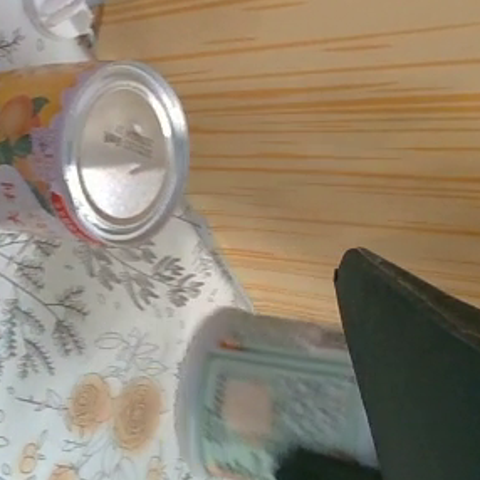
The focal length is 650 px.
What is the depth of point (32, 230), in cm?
23.3
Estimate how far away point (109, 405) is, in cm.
33.5
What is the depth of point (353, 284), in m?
0.138
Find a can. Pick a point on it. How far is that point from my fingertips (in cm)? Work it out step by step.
Where the fingertips would meet: at (133, 258), depth ≈ 14.9 cm
Can: at (54, 150), depth ≈ 20.6 cm
Forward = object depth - fingertip depth = 20.6 - 14.9 = 5.7 cm
Right of the fingertips ≈ -2.6 cm
Down from the fingertips ≈ -2.7 cm
Distance = √(forward² + right² + down²) = √(5.7² + (-2.6)² + (-2.7)²) = 6.8 cm
